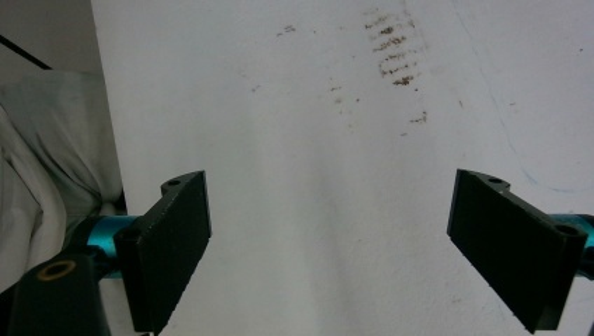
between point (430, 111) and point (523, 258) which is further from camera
point (430, 111)

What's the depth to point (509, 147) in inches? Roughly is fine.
9

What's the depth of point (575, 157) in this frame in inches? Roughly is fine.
9

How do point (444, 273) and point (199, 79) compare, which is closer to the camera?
point (444, 273)

